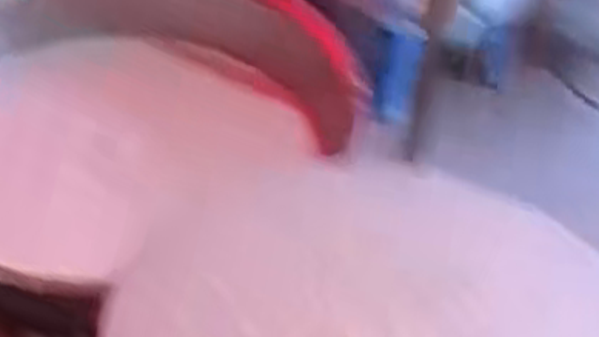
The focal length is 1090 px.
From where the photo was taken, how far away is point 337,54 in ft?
4.105

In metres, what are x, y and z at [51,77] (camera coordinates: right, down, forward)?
(-0.300, -0.110, 1.317)

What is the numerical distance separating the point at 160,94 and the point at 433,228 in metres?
0.519

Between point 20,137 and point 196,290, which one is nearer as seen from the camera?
point 196,290

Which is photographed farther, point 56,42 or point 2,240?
point 56,42

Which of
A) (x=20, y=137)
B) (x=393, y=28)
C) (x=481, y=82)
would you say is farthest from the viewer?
(x=481, y=82)

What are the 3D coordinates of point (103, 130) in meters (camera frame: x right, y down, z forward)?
(-0.216, -0.043, 1.204)

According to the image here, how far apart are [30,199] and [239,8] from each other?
0.344 meters

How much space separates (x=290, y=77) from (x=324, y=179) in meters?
0.345

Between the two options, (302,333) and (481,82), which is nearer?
(302,333)

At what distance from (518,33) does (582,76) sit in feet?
0.802

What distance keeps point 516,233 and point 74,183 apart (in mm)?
513

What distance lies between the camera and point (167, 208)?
3.337 ft

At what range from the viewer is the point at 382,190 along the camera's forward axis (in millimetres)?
925

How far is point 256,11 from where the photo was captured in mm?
1264

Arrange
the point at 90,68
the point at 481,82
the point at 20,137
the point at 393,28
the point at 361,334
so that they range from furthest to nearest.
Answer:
the point at 481,82, the point at 393,28, the point at 90,68, the point at 20,137, the point at 361,334

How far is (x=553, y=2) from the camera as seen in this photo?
220.2cm

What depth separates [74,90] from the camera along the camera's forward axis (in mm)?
1261

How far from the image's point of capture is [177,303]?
77.4 cm

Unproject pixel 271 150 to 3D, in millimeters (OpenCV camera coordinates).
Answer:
(-29, -19, 1138)

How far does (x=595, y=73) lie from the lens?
91.09 inches

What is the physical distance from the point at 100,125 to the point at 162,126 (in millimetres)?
76

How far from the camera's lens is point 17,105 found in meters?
1.246
